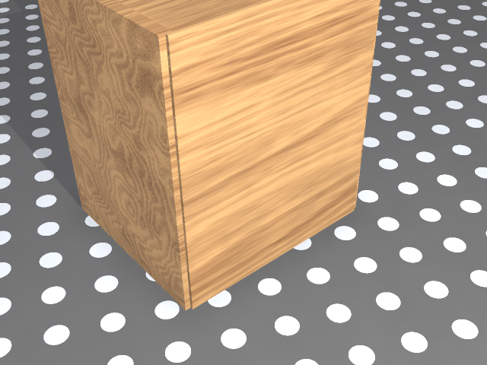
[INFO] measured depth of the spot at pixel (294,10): 21.6 in.
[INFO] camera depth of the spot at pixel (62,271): 27.6 in.
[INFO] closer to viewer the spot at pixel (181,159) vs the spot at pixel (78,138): The spot at pixel (181,159).
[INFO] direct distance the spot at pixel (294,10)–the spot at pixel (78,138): 11.2 in.
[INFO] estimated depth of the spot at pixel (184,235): 23.5 in.
